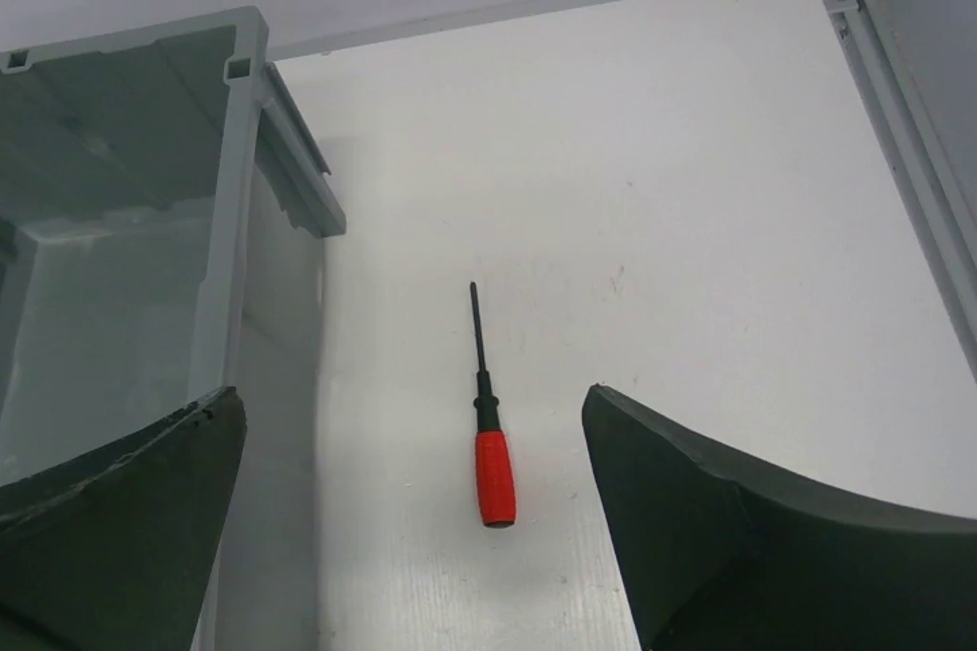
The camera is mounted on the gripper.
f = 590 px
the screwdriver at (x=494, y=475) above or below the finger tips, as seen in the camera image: below
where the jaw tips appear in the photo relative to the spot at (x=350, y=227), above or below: below
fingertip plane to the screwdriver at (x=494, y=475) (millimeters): 72
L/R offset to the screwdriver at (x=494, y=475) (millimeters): 46 right
